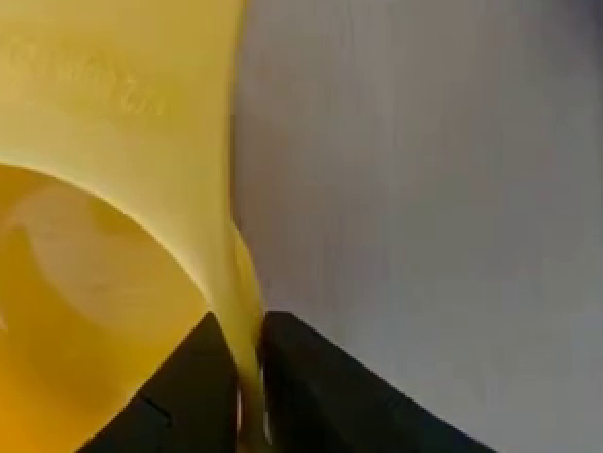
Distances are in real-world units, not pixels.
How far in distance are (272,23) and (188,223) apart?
0.07 m

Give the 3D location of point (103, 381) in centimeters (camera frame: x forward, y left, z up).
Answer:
(12.9, 4.0, -3.1)

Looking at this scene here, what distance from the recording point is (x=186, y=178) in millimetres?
86

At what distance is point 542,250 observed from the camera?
15.3 cm

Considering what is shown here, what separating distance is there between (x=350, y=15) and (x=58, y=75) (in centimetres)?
7.4

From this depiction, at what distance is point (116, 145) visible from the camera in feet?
0.27

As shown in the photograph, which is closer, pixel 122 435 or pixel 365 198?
pixel 122 435

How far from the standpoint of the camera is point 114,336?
0.425ft

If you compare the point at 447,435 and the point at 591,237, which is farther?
the point at 591,237

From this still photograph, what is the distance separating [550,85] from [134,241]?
0.09m

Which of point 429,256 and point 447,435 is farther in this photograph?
point 429,256

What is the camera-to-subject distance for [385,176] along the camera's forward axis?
14.4cm

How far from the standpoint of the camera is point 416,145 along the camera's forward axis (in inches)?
5.70

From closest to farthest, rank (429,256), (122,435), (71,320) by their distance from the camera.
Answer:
(122,435), (71,320), (429,256)

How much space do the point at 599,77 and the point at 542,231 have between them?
3.4cm

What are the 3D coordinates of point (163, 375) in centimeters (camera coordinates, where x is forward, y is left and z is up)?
(7.9, 1.7, -1.8)

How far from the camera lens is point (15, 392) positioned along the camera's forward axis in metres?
0.12

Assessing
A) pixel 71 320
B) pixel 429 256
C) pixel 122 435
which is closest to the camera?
pixel 122 435

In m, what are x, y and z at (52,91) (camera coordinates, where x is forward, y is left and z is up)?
(0.082, 0.032, 0.017)

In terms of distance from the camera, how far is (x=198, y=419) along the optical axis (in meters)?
0.07

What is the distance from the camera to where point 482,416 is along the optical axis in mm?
155

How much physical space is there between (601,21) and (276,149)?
2.87 inches
